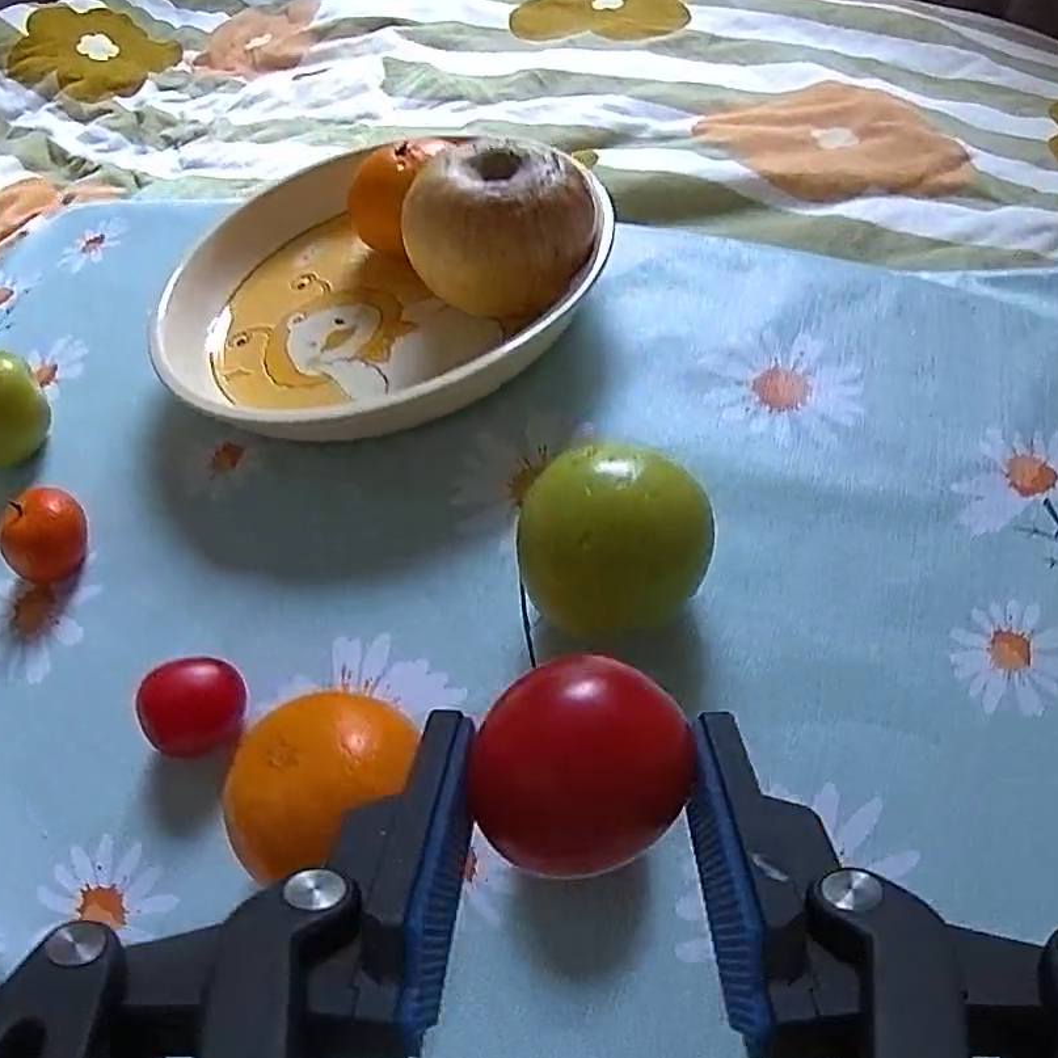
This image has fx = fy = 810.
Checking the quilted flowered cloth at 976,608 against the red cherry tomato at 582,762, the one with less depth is the red cherry tomato.
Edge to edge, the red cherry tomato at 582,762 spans 1.2 inches.
